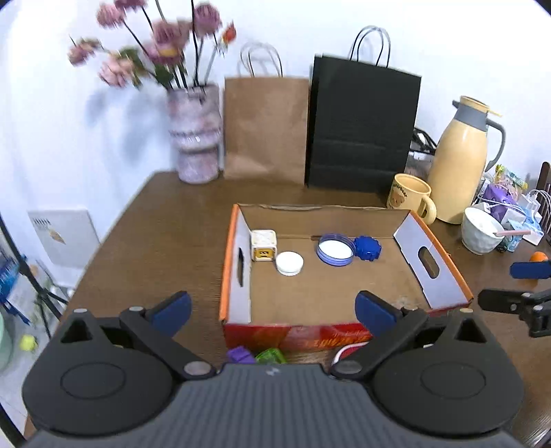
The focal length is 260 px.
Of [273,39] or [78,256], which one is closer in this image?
[273,39]

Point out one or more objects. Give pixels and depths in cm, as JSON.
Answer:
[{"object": "cardboard box", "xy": [430, 265], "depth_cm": 36.7}]

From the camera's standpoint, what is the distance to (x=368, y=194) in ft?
2.060

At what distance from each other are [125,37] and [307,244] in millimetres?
714

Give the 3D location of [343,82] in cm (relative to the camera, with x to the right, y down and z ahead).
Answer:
(15.4, -32.6, 48.8)

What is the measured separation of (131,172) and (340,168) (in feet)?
2.060

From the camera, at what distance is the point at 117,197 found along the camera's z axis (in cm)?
76.6

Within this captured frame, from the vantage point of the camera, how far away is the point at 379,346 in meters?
0.068

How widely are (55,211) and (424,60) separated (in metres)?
1.404

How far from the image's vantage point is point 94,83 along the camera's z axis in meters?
0.528

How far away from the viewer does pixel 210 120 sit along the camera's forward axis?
0.541 m

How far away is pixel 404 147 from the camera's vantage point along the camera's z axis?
564 mm

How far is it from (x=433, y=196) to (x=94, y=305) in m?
0.740

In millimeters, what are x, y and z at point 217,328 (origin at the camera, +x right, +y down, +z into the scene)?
(-74, 128, 313)

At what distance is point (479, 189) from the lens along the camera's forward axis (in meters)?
0.614

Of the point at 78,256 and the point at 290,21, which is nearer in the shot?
the point at 290,21

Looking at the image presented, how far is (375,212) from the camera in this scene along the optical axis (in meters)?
0.443

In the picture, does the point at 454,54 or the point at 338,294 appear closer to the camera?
the point at 338,294
